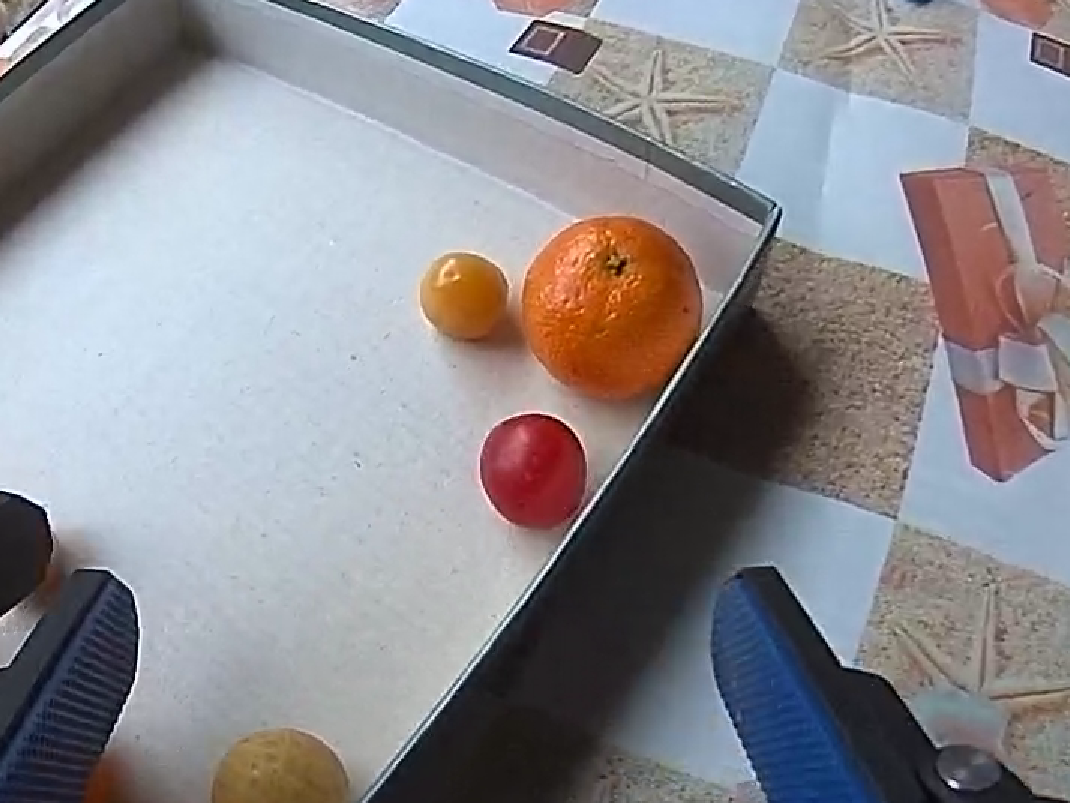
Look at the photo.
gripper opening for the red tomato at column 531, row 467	0.02 meters
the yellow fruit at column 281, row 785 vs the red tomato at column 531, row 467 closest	The yellow fruit
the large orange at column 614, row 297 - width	0.04 meters
